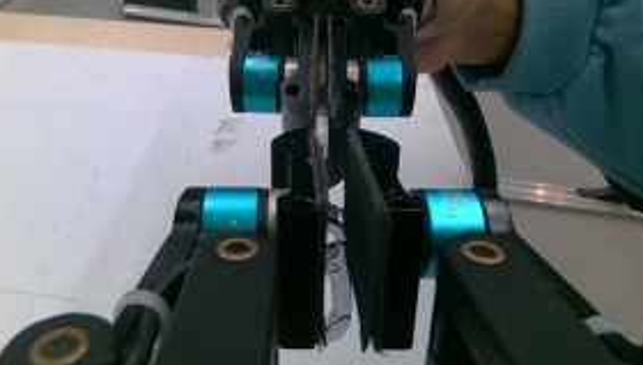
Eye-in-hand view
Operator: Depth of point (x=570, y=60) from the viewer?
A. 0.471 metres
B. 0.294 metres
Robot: B.
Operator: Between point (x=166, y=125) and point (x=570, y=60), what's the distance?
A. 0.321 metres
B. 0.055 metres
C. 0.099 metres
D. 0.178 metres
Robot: A.
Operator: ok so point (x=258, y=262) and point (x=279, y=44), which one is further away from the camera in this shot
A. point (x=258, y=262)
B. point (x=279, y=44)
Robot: B.
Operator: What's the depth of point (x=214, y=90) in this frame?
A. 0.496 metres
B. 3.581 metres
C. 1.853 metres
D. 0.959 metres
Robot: A.
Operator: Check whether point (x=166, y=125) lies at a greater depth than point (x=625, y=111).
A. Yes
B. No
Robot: A.
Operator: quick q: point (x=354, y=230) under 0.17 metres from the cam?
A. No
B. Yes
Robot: B.
